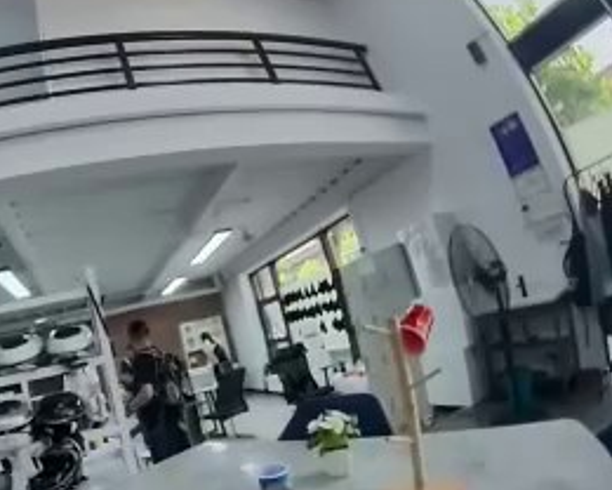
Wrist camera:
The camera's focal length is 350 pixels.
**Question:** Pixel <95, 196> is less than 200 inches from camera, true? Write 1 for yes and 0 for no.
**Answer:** 1

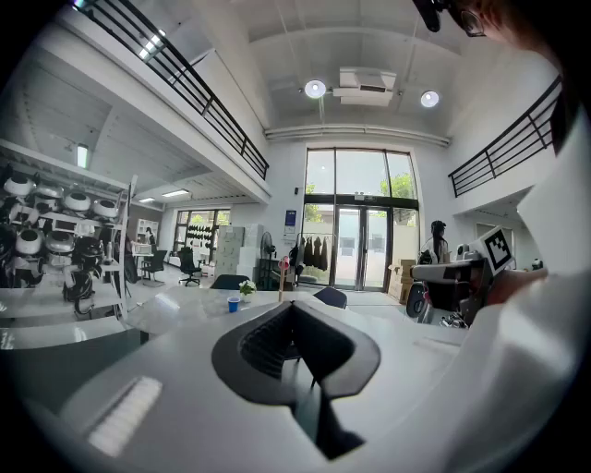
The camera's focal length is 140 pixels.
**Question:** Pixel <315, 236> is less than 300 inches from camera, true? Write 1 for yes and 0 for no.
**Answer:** 1

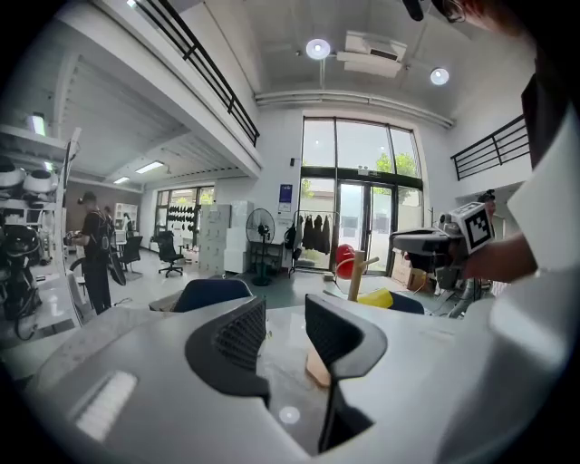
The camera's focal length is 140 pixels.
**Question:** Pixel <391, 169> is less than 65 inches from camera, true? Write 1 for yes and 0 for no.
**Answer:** 0

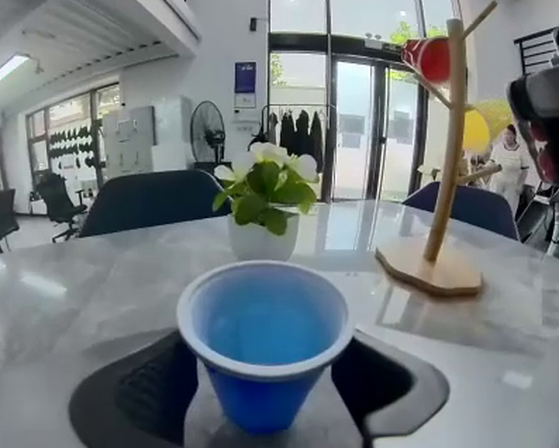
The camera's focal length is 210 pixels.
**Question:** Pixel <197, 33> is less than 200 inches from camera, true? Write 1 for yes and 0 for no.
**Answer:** 1

